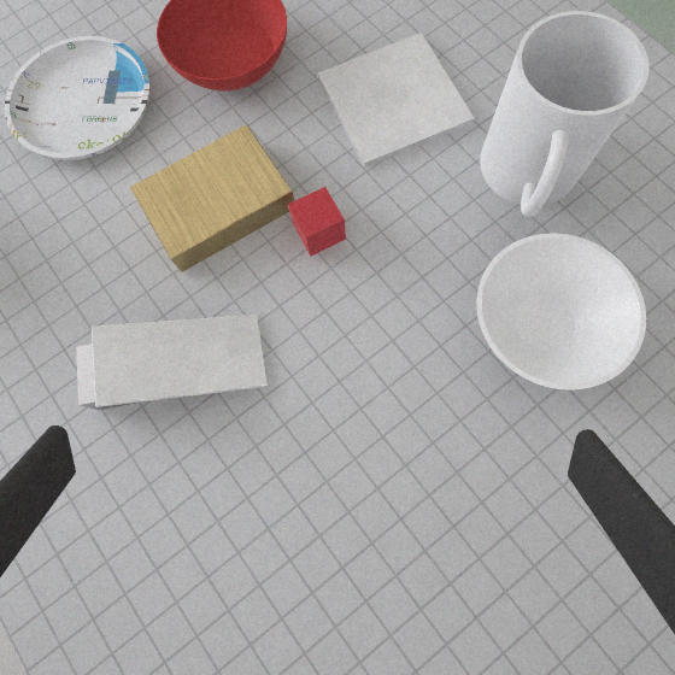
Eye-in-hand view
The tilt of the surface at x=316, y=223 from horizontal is 1°.
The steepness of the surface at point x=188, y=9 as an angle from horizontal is 64°.
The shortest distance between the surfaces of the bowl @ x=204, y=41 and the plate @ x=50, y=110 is 2.6 centimeters.
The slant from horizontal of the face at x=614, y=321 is 45°.
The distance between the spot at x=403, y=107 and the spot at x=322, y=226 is 14.5 centimeters.
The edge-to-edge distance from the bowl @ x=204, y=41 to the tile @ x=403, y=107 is 3.5 centimeters.
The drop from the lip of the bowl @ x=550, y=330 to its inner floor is 3.2 centimeters.
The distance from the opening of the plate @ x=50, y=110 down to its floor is 1.0 centimeters.
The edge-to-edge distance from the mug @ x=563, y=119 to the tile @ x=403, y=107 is 1.9 centimeters.
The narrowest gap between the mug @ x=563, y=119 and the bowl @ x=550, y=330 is 1.4 centimeters.
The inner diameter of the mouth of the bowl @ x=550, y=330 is 10.9 centimeters.
